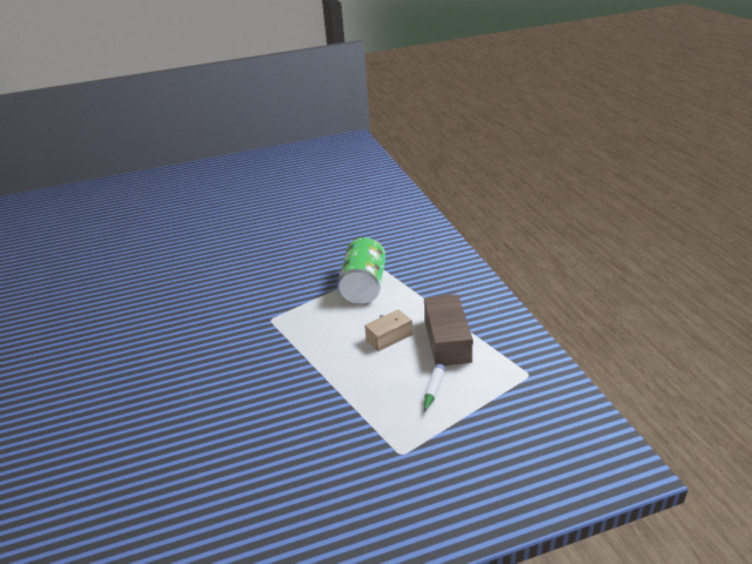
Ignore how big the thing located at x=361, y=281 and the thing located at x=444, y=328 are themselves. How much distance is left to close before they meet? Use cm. 9 centimeters
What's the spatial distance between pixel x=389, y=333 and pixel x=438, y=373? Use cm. 11 centimeters
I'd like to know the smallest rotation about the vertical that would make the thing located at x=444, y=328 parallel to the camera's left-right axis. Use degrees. 85 deg
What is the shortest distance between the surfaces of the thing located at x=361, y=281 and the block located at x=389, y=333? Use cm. 6 centimeters
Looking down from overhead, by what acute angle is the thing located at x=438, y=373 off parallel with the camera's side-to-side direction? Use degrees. 72 deg
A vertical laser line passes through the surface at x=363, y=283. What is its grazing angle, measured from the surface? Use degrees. 0 deg
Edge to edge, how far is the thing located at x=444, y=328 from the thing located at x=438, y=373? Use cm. 1 centimeter
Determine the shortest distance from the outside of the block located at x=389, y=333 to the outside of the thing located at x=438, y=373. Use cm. 9 centimeters
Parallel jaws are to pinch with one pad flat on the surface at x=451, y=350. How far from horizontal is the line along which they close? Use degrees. 0 deg
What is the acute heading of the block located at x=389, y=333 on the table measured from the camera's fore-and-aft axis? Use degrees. 59 deg
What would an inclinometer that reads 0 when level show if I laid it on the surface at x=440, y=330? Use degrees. 1 deg
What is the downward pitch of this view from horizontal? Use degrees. 35 deg
